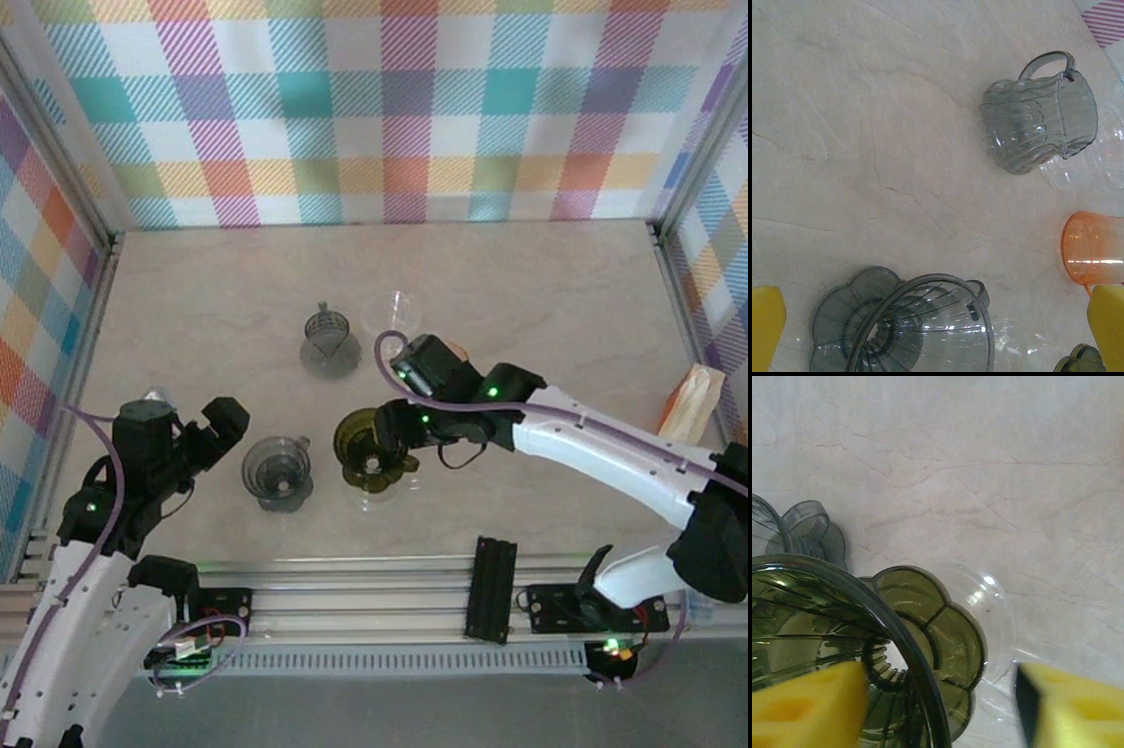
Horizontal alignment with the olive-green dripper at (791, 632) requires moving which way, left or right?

left

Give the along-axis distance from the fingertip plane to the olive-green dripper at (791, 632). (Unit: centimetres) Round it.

3

